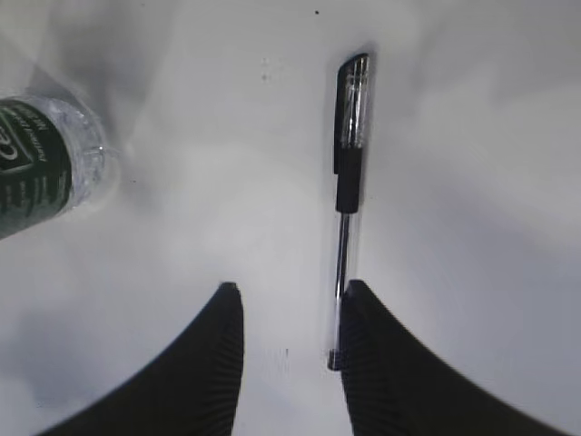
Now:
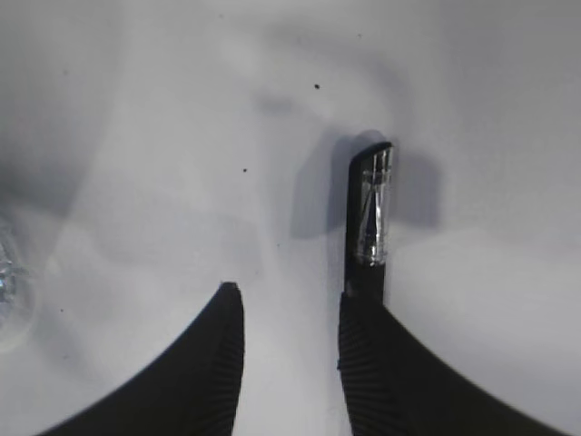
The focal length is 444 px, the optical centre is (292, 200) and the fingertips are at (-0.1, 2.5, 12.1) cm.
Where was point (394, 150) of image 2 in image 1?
[371, 57]
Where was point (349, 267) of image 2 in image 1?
[336, 150]
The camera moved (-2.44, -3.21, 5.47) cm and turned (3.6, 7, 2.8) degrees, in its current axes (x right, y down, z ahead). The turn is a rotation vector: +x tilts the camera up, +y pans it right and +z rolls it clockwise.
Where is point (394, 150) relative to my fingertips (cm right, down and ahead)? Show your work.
Same point in image 1: (371, 57)
Lens distortion: small
Without the rotation = (371, 57) rotated by (-3.6, -7, -2.8) degrees = (309, 87)
Shift in x = 309 - 394 = -85 px
Pixels from centre = 309 - 292 = 17 px
Depth = (focal length · move right - pixels from centre · move ahead) / shift = (444 · (-2.44) - 17 · 5.47) / (-85) = (-1083.36 - 92.99) / (-85) = -1176.35 / (-85) = 13.8 cm
Right of the camera = (x - centre x) · depth / focal length = (394 - 292) · 13.8 / 444 = 3.2 cm
Down from the camera = (y - centre y) · depth / focal length = (150 - 200) · 13.8 / 444 = -1.6 cm
Offset = (right, down, depth) - fingertips = (3.2, -1.6, 13.8) - (-0.1, 2.5, 12.1) = (3.3, -4.1, 1.7) cm
Would the fingertips close on that exact spot? no
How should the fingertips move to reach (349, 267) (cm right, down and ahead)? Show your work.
Same point in image 1: (336, 150)
Lens distortion: small
Without the rotation = (336, 150) rotated by (-3.6, -7, -2.8) degrees = (280, 178)
Shift in y = 178 - 267 = -89 px
Pixels from centre = 178 - 200 = -22 px
Depth = (focal length · move down - pixels from centre · move ahead) / shift = (444 · (-3.21) - (-22) · 5.47) / (-89) = (-1425.24 - (-120.34)) / (-89) = -1304.9 / (-89) = 14.7 cm
Right of the camera = (x - centre x) · depth / focal length = (349 - 292) · 14.7 / 444 = 1.9 cm
Down from the camera = (y - centre y) · depth / focal length = (267 - 200) · 14.7 / 444 = 2.2 cm
Offset = (right, down, depth) - fingertips = (1.9, 2.2, 14.7) - (-0.1, 2.5, 12.1) = (2.0, -0.3, 2.6) cm
Would the fingertips close on that exact spot? no
